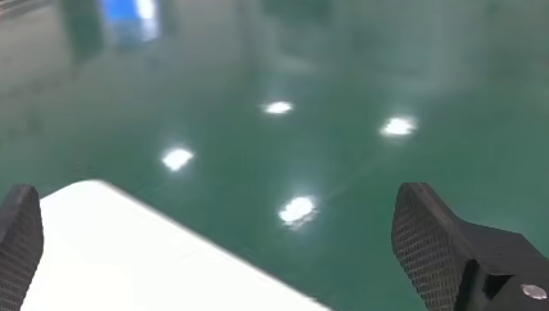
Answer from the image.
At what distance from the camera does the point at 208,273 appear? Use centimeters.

approximately 75.9 centimeters

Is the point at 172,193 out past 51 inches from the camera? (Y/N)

Y

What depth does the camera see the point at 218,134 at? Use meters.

approximately 2.822 meters

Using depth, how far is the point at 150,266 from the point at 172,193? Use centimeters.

approximately 167.1 centimeters

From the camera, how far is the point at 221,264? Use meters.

approximately 0.779 meters

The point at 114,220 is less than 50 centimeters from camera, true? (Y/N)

N

